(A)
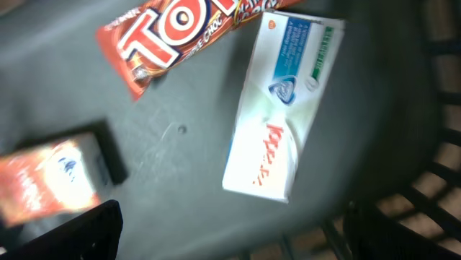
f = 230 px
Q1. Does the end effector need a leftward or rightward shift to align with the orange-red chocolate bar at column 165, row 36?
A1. Left

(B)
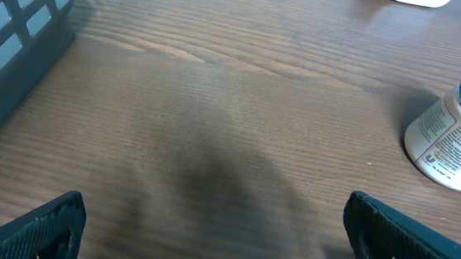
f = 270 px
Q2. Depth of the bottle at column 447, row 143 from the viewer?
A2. Approx. 187mm

